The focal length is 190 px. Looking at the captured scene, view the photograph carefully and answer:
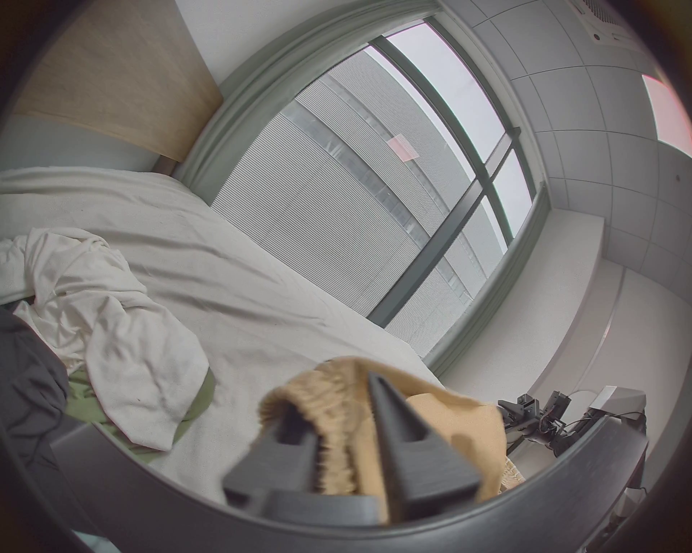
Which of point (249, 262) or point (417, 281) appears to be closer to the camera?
point (249, 262)

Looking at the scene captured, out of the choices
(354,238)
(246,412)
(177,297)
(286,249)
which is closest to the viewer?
(246,412)

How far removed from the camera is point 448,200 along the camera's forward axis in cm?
133.0

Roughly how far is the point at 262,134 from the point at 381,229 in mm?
935

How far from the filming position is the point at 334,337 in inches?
23.39

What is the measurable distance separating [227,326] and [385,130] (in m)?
1.361

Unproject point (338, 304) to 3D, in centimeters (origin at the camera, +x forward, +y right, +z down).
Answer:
(103.5, -3.3, 15.9)

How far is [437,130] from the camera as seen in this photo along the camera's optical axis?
43.68 inches

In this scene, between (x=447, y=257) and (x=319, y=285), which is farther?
(x=447, y=257)

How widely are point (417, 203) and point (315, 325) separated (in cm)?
114.1

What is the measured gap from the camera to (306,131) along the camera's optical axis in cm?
89.6

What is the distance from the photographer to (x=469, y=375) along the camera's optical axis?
57.33 inches

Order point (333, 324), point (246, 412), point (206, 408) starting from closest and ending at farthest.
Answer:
point (206, 408) → point (246, 412) → point (333, 324)

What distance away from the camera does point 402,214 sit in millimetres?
1241

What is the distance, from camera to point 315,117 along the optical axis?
0.882m

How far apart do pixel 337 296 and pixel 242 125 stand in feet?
3.752

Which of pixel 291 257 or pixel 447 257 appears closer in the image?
pixel 291 257

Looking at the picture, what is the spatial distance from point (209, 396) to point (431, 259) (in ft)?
4.644

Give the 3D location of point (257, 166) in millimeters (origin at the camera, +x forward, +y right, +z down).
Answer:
(881, -480, -604)

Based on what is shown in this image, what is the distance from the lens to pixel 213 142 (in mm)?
655

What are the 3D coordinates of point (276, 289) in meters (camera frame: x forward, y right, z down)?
(0.605, -0.228, 0.046)

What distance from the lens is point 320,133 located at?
92.3cm

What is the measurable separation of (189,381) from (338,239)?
3.509 ft
